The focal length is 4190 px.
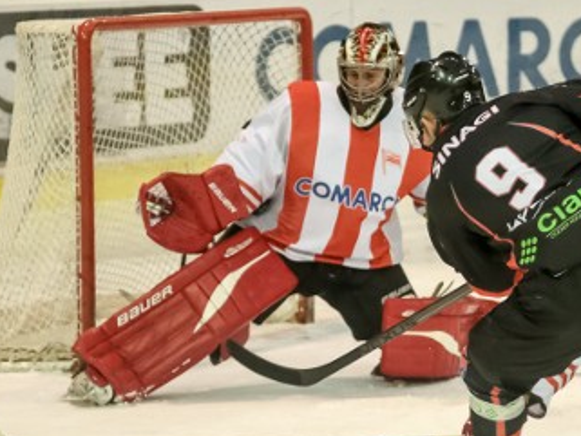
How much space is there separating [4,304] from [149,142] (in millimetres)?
1979

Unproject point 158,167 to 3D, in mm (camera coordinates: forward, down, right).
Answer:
(11999, -145, -378)

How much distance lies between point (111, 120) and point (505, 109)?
530 centimetres

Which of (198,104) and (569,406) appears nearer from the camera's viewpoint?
(569,406)

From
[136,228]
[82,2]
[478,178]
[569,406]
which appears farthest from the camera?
[82,2]

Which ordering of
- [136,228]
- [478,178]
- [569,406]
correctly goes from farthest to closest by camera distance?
1. [136,228]
2. [569,406]
3. [478,178]

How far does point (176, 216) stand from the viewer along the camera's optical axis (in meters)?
9.49

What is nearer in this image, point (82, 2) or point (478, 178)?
point (478, 178)

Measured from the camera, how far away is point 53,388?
9620 mm

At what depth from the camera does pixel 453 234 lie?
22.4 ft

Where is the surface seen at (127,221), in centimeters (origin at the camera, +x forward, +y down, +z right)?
(1170, 1, -45)

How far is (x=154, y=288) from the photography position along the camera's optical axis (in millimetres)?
9530

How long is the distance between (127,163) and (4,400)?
8.02 ft

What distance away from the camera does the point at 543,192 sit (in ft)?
21.7

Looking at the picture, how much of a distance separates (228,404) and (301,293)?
71cm

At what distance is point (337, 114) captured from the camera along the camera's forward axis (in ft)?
32.2

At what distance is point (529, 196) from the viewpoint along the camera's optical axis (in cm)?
659

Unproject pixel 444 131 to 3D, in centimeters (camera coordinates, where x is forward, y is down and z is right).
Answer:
(683, -14, 25)

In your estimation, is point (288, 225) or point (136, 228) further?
point (136, 228)

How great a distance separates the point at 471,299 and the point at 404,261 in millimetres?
3206

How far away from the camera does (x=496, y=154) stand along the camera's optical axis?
6617 mm

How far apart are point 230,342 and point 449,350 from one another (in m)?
0.50

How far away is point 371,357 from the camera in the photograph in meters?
10.3
